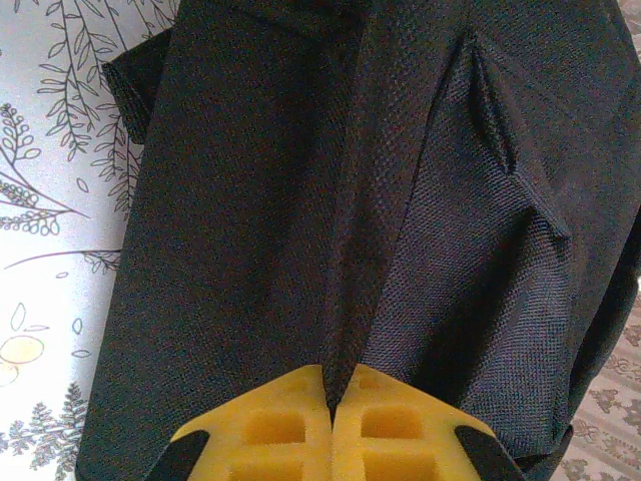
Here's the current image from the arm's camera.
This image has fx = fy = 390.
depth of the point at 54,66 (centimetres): 12
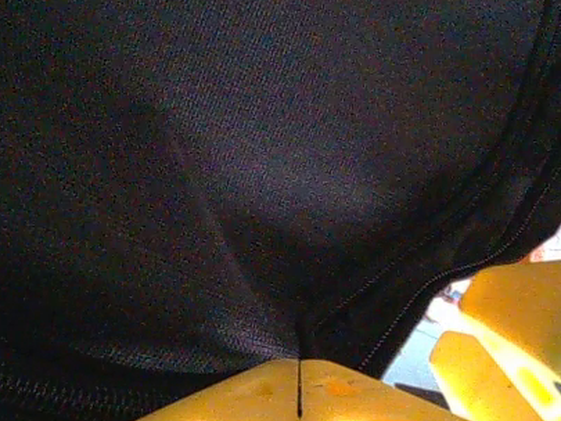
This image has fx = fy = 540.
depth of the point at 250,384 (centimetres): 8
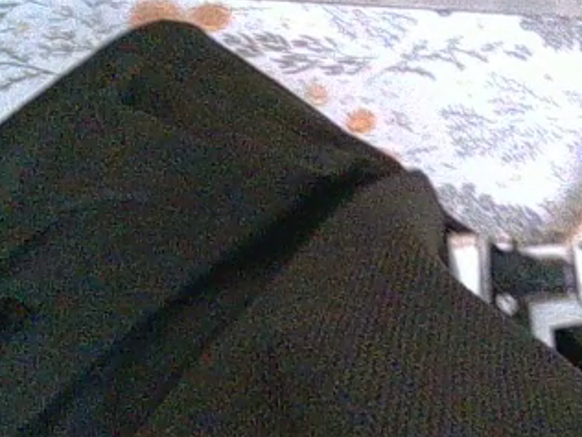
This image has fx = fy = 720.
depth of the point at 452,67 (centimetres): 52
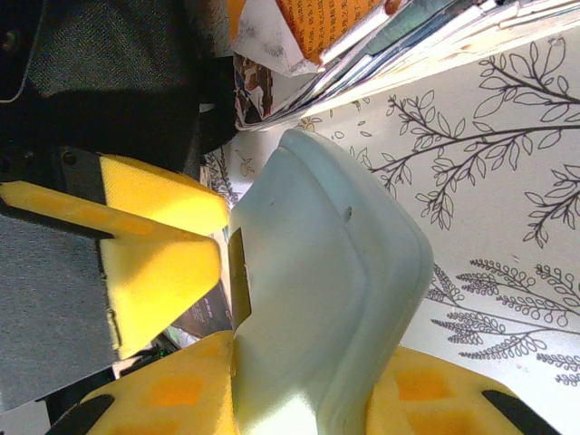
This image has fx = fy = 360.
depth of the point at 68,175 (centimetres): 16
